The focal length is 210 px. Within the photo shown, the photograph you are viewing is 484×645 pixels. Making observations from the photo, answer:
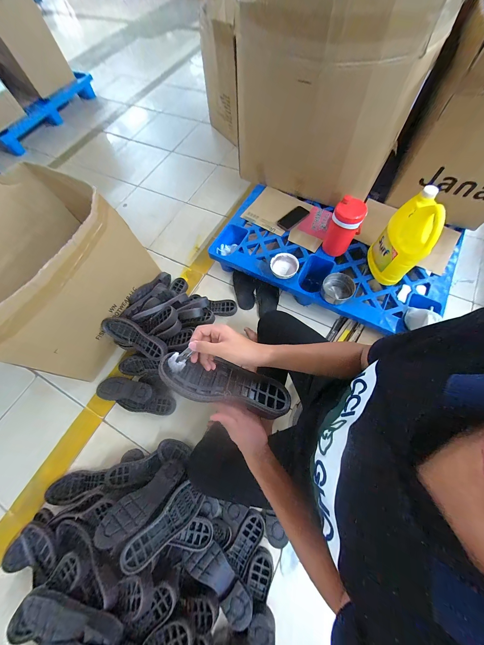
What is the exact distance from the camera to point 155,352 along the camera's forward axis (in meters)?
0.80

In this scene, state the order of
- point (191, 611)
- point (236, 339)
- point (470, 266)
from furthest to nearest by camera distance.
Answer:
point (470, 266) > point (191, 611) > point (236, 339)

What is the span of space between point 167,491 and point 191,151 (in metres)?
2.00

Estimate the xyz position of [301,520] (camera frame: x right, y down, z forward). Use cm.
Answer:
(9.6, 31.8, 34.3)

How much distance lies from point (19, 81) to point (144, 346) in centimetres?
245.9

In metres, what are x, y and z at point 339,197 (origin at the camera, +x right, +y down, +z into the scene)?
(0.710, -0.905, 1.553)

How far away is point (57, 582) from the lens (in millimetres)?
549

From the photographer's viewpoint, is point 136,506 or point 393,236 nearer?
point 136,506

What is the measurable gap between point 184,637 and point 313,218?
1474 mm

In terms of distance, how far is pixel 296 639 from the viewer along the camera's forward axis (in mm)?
602

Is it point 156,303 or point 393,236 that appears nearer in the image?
point 393,236

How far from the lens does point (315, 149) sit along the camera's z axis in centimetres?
115.9

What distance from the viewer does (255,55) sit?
720mm

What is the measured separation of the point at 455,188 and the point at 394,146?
282 millimetres

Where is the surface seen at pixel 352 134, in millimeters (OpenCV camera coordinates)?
(518, -885, 1004)

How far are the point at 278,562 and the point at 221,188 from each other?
175.4 cm

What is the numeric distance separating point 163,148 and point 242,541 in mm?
2429

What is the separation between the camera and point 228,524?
0.70 m

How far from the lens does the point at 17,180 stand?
760mm

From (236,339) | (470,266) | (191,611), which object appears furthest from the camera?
(470,266)

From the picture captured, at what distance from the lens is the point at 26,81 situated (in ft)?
5.38

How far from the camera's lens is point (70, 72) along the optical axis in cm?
171.8

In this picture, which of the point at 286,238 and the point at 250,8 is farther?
the point at 286,238
